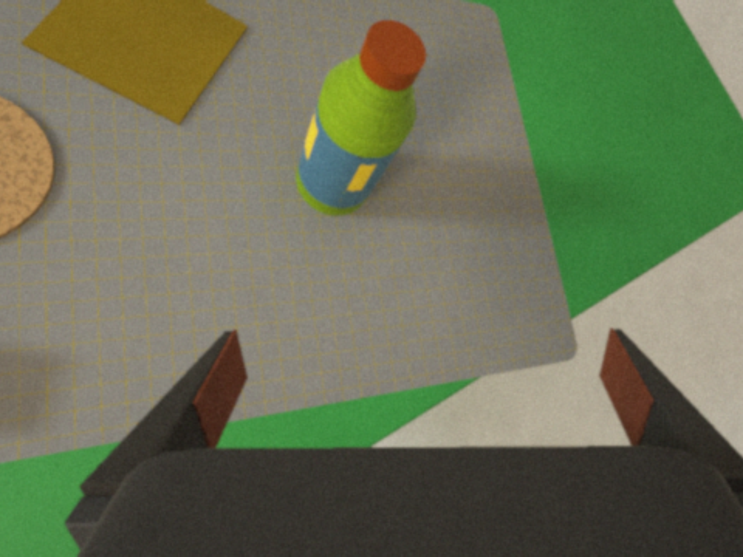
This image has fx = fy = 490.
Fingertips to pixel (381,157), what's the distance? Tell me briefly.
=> The distance from the fingertips to pixel (381,157) is 17.8 centimeters.
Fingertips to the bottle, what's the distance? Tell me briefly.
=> The distance from the fingertips to the bottle is 16.5 centimeters.
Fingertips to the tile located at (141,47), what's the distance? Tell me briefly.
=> The distance from the fingertips to the tile located at (141,47) is 33.1 centimeters.
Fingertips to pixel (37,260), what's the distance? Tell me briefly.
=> The distance from the fingertips to pixel (37,260) is 26.9 centimeters.
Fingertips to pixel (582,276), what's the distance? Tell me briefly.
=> The distance from the fingertips to pixel (582,276) is 33.0 centimeters.
